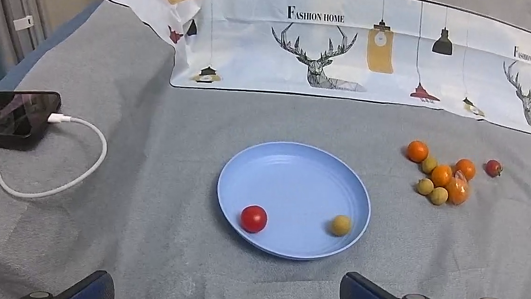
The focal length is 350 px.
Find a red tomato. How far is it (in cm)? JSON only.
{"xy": [254, 218], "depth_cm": 40.3}
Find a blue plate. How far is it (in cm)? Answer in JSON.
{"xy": [314, 164], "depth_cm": 49.2}
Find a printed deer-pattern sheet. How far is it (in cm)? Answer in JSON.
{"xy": [380, 56], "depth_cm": 70.2}
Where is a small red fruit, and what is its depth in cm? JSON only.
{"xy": [493, 168], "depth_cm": 50.2}
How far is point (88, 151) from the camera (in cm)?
32.7
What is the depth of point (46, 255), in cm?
25.5
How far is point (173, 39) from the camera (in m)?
0.62
